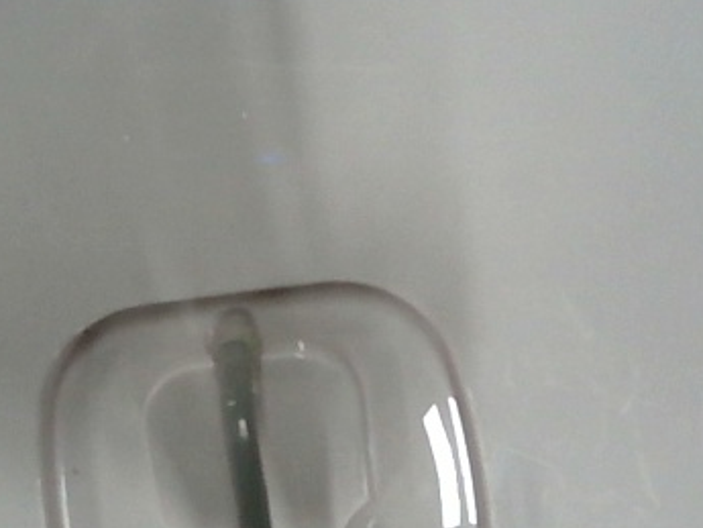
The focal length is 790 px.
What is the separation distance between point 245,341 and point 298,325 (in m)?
0.011

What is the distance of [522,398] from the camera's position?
0.169 m

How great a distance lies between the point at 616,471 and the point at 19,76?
14.9cm

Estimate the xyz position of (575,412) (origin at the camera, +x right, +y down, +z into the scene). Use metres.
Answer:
(0.048, 0.032, 0.169)

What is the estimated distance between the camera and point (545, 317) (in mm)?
166

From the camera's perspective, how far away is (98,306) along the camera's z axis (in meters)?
0.163

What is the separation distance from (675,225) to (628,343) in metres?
0.026

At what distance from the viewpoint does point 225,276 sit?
162mm

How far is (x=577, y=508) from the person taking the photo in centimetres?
17.3

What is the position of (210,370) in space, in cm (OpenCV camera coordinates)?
(-2.9, 2.2, 16.4)

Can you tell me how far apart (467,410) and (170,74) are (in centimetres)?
9.2

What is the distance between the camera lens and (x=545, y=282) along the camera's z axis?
16.4 centimetres

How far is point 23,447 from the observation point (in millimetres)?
169

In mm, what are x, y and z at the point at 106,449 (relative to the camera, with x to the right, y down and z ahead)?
(-53, 40, 168)

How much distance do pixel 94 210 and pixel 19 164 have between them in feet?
0.056

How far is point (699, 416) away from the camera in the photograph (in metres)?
0.171

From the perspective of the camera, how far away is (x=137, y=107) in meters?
0.157

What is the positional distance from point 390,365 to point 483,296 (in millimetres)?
24
